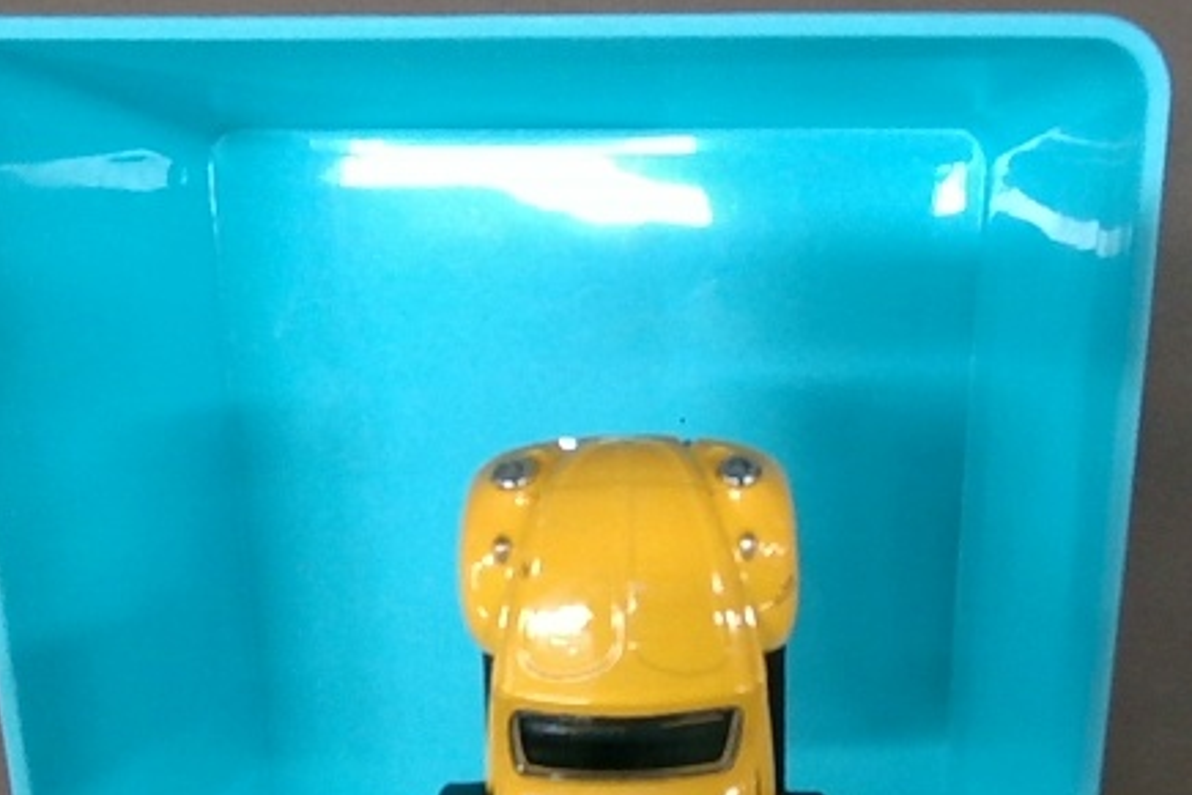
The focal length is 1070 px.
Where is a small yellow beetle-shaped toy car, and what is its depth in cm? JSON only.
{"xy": [628, 733], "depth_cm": 14.2}
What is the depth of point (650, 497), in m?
0.149
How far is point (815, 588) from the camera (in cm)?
32.1
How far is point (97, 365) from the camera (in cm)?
24.6
